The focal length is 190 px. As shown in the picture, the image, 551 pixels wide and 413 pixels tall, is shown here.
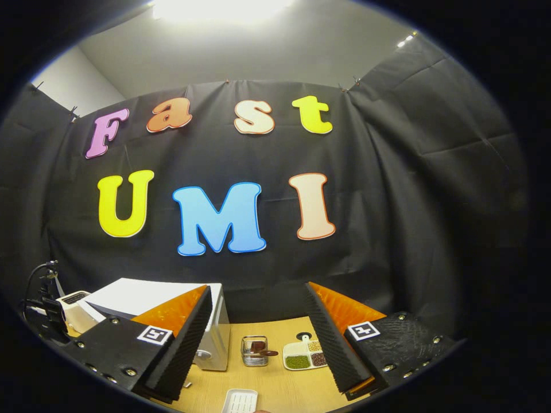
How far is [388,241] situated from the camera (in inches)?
26.96

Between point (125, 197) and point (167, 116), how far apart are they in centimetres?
45.5

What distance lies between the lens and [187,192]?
63.2cm

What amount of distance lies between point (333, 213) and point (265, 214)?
287 mm

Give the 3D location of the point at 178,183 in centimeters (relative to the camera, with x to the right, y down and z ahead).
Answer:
(-36.9, -10.4, 62.5)

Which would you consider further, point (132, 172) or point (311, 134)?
point (311, 134)

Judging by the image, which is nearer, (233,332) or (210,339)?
(210,339)

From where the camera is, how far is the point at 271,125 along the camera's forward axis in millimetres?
743

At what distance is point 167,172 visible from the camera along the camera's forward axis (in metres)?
0.617

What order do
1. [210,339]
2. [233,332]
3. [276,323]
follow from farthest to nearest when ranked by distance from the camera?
[276,323] → [233,332] → [210,339]

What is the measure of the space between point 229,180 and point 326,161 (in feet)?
1.413

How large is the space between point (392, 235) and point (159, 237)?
37.43 inches

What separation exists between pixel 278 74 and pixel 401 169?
0.877 m

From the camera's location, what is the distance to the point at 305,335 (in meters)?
0.457

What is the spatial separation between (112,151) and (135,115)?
0.778 feet

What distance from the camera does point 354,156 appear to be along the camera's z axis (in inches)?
30.90

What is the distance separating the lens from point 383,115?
2.138ft

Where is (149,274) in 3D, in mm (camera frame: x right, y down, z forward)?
(-491, 309, 552)

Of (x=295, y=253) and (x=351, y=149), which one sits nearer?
(x=295, y=253)

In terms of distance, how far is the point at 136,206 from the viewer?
563 millimetres

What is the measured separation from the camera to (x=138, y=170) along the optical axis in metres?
0.580

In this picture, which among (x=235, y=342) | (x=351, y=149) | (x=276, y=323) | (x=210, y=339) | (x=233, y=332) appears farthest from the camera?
(x=351, y=149)

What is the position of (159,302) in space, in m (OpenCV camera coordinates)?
(-0.303, 0.294, 0.353)
